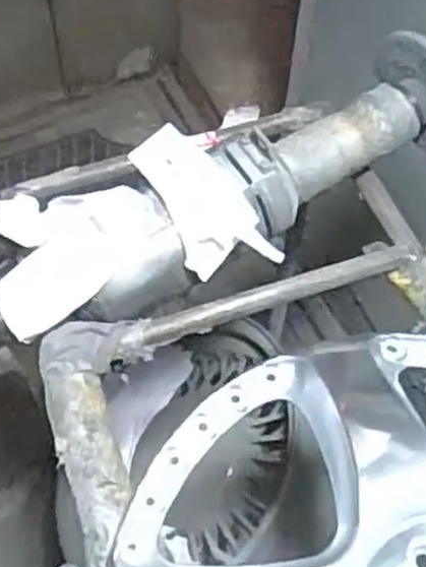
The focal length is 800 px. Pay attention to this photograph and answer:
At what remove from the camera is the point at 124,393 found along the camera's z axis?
1.100m

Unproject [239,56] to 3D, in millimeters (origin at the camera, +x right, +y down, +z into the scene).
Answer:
(64, -539, 1874)

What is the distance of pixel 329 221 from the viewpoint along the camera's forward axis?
983mm

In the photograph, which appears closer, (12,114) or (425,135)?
(425,135)

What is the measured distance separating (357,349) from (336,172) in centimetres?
16.2

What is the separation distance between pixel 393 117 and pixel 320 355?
22.0 cm

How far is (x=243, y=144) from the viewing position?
65.4cm

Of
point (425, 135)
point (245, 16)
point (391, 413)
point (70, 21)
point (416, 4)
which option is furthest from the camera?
point (245, 16)

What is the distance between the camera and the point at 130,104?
66.92 inches

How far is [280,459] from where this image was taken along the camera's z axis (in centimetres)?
97.7

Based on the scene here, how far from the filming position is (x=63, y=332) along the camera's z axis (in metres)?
0.636

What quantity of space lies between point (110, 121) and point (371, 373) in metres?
1.189

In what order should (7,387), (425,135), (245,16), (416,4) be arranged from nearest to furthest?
(425,135), (416,4), (7,387), (245,16)

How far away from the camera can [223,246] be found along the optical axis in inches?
25.08

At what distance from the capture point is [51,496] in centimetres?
129.4

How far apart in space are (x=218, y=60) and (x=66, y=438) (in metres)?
1.433

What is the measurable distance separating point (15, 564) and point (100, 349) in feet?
2.385

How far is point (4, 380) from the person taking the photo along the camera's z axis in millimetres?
1409

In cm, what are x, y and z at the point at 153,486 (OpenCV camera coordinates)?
(-4.2, 14.1, 57.0)

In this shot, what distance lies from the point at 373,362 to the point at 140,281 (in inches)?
7.55

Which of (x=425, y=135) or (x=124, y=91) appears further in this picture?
(x=124, y=91)

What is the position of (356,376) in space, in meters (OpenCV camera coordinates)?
(0.111, 0.072, 0.644)

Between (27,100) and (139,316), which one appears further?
(27,100)
